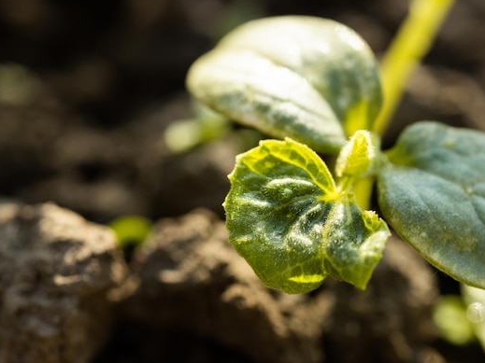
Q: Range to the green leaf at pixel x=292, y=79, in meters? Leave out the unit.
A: 0.204
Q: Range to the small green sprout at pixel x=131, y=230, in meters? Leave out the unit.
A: 0.238
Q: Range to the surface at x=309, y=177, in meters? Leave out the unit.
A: 0.184
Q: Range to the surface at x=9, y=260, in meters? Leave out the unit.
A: 0.211
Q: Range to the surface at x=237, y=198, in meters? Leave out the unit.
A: 0.178
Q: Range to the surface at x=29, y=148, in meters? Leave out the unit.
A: 0.290
